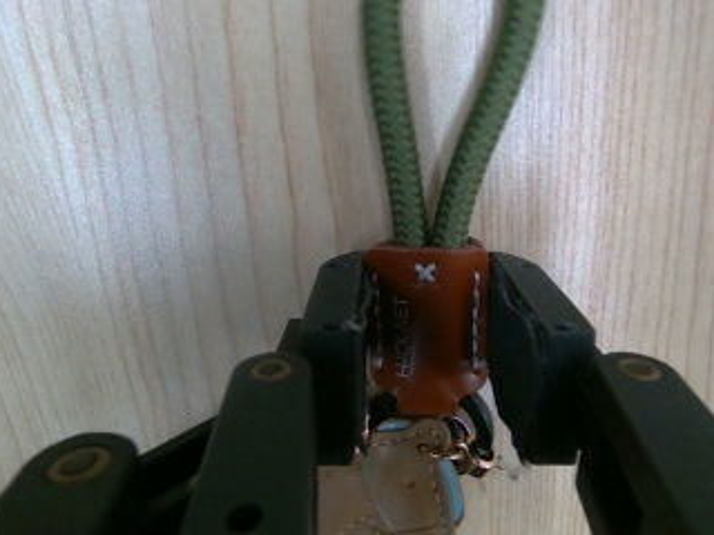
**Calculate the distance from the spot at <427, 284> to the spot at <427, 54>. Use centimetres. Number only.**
4.4

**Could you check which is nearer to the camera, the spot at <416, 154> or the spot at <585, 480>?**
spot at <585, 480>

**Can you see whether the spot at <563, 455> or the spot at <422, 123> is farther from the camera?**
spot at <422, 123>

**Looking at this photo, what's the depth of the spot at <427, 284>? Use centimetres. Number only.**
8.4

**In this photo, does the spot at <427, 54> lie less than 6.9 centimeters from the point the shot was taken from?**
No

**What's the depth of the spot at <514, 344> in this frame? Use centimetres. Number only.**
7.7

